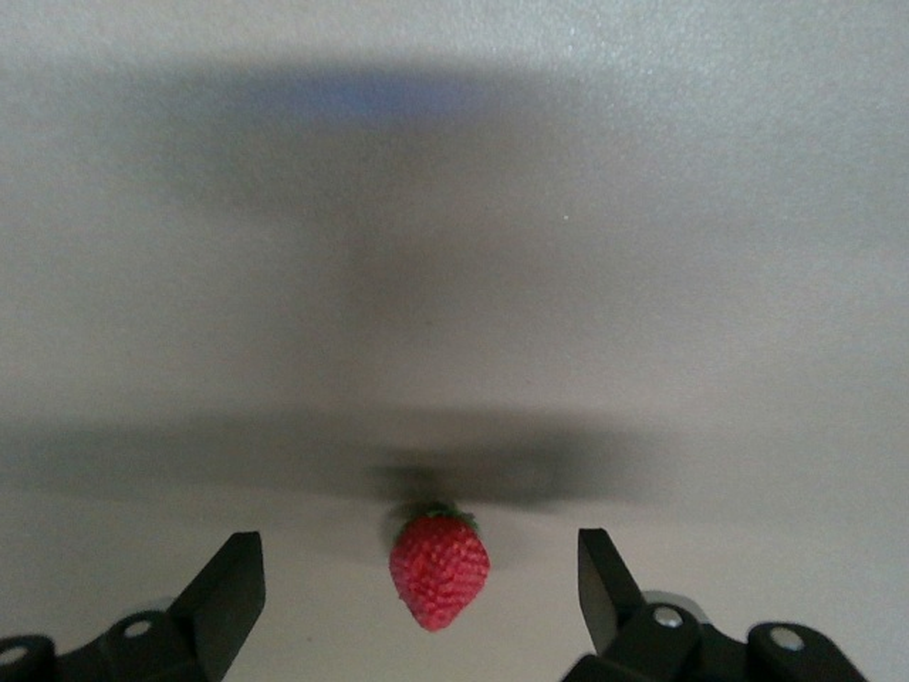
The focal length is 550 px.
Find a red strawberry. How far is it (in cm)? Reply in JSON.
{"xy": [441, 560], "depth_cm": 16.5}
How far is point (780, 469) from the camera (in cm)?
17.2
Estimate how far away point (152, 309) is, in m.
0.157
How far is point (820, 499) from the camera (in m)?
0.177
